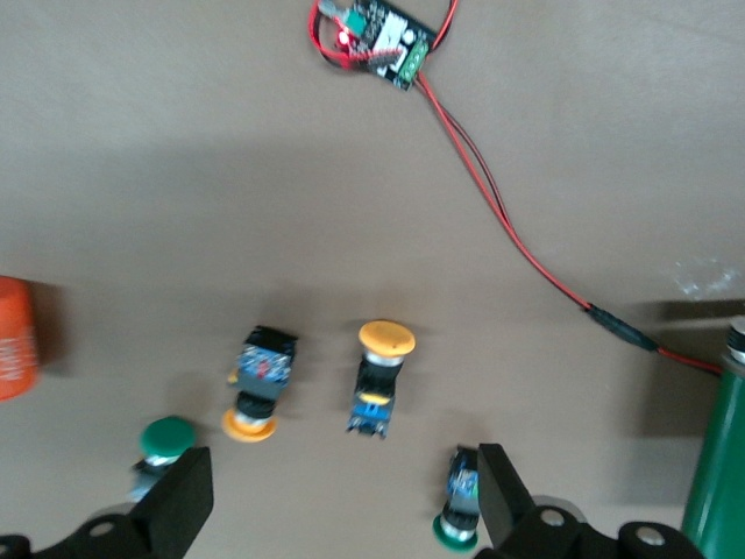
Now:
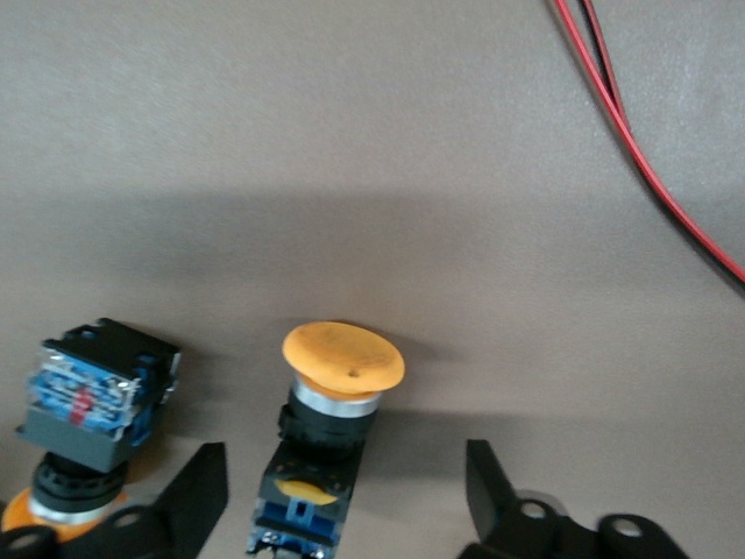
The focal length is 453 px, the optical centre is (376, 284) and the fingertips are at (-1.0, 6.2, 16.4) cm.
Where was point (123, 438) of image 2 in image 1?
[282, 383]
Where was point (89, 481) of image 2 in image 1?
[265, 404]
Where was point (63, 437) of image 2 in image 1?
[254, 385]
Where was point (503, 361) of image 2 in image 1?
[460, 334]
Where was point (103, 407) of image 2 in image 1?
[273, 370]
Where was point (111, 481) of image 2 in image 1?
[272, 405]
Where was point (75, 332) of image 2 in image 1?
[251, 334]
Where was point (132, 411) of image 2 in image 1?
[286, 371]
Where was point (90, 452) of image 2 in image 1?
[267, 391]
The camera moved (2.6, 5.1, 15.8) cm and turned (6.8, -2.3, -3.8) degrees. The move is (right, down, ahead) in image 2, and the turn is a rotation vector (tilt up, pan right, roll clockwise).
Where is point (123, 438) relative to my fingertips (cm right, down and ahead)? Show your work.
Same point in image 1: (282, 383)
Lens distortion: small
Corrected for the turn = (282, 383) rotated by (-6.8, 2.3, 3.8) degrees = (290, 434)
Shift in x = 290 - 123 = 167 px
Pixels from centre = 290 - 376 = -86 px
Depth = (focal length × move right - pixels from centre × move ahead) / shift = (453 × 2.6 - (-86) × 15.8) / 167 = (1177.8 - (-1358.8)) / 167 = 2536.6 / 167 = 15.2 cm
Right of the camera = (x - centre x) × depth / focal length = (123 - 376) × 15.2 / 453 = -8.5 cm
Down from the camera = (y - centre y) × depth / focal length = (438 - 284) × 15.2 / 453 = 5.2 cm
From the fingertips = (right, down, depth) - fingertips = (-8.5, 5.2, 15.2) - (-1.0, 6.2, 16.4) = (-7.5, -1.0, -1.2) cm
If I closed now, would that point be between the fingertips? no
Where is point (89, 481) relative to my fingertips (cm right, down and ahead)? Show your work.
Same point in image 1: (265, 404)
Lens distortion: small
Corrected for the turn = (265, 404) rotated by (-6.8, 2.3, 3.8) degrees = (271, 455)
Shift in x = 271 - 89 = 182 px
Pixels from centre = 271 - 376 = -105 px
Depth = (focal length × move right - pixels from centre × move ahead) / shift = (453 × 2.6 - (-105) × 15.8) / 182 = (1177.8 - (-1659)) / 182 = 2836.8 / 182 = 15.6 cm
Right of the camera ≈ -10.0 cm
Down from the camera ≈ 6.9 cm
From the fingertips = (right, down, depth) - fingertips = (-10.0, 6.9, 15.6) - (-1.0, 6.2, 16.4) = (-9.0, 0.7, -0.8) cm
If I closed now, would that point be between the fingertips? no
